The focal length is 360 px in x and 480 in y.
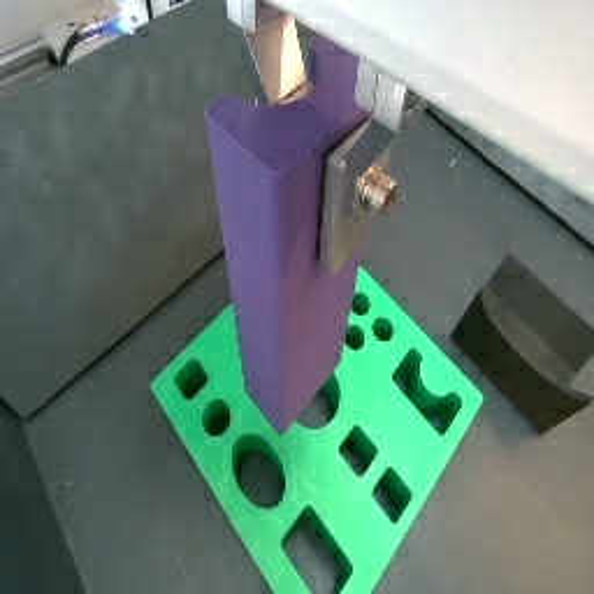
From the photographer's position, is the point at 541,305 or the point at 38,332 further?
the point at 541,305

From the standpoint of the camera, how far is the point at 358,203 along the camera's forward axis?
0.426 feet

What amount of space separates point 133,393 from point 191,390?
6.9 cm

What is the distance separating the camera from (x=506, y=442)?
0.38 meters

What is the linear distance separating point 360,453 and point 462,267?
0.24 meters

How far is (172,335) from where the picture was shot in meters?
0.42

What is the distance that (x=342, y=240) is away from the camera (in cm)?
14.4

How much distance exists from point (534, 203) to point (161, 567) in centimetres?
58.9

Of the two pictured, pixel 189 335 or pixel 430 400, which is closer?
pixel 430 400

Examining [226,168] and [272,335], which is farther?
[272,335]

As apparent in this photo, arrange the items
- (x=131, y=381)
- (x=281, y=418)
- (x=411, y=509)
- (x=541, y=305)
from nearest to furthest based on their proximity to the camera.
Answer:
(x=281, y=418), (x=411, y=509), (x=131, y=381), (x=541, y=305)

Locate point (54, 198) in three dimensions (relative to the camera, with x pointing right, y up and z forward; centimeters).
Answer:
(-20.6, 6.6, 31.4)

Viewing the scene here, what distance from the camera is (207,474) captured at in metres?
0.31

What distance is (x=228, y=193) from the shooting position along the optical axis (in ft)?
0.45

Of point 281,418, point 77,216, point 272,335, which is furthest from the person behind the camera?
point 77,216

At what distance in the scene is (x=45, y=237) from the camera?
0.32 metres

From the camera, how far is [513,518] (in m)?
0.35

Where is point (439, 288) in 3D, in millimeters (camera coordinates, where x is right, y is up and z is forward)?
(189, 10, 458)

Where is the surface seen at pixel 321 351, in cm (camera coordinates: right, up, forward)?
(1.8, -2.3, 21.4)

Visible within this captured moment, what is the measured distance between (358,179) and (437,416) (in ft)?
1.03

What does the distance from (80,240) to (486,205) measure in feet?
1.69

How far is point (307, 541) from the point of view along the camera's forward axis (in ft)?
1.10

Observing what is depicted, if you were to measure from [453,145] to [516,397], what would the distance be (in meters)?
0.32
